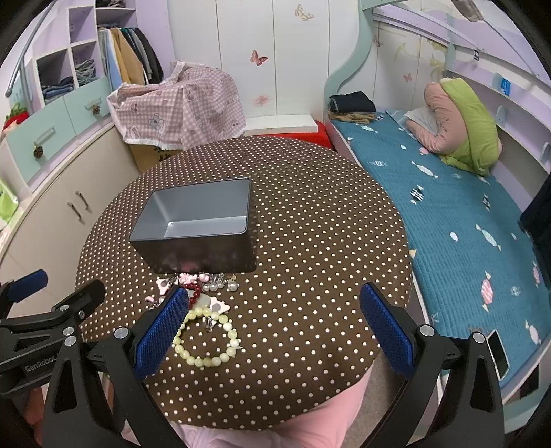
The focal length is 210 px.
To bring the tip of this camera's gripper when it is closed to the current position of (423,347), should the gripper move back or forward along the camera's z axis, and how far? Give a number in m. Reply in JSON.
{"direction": "back", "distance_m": 0.075}

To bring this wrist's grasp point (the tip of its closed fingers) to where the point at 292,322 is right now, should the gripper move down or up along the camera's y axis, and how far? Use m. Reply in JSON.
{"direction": "down", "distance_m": 0.061}

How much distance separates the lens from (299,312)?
21.5cm

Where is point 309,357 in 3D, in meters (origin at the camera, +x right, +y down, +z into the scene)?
(0.037, 0.126, 0.180)

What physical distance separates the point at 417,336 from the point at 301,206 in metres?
0.277

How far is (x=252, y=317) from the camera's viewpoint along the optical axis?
215mm

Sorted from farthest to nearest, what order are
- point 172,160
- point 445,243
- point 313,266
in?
point 445,243 > point 172,160 > point 313,266

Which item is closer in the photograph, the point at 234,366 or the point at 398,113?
the point at 234,366

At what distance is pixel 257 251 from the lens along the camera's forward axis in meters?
0.274

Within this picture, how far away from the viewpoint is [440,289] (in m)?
0.471

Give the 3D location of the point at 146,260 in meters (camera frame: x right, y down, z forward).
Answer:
(-0.159, 0.040, 0.236)

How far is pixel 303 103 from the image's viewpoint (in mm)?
1505

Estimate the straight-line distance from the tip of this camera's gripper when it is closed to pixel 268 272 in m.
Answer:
0.123

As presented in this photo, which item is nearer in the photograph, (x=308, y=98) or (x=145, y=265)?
(x=145, y=265)

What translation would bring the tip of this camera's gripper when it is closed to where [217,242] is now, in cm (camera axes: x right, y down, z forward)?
(-5.6, -2.3, 8.2)

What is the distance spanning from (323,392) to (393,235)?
227mm

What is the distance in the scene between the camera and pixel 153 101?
0.782m

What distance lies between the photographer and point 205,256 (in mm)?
228

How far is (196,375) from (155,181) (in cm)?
40.0

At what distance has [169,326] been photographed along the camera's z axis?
0.082 meters

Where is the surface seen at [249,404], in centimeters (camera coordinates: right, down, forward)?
(-2.1, 16.4, 15.1)

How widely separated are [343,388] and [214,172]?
41.7 cm

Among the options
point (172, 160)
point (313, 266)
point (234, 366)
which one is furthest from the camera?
point (172, 160)

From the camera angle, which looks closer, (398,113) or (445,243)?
(445,243)

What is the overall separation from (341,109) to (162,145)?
1.173m

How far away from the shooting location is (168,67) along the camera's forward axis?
44.33 inches

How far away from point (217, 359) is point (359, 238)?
0.231 m
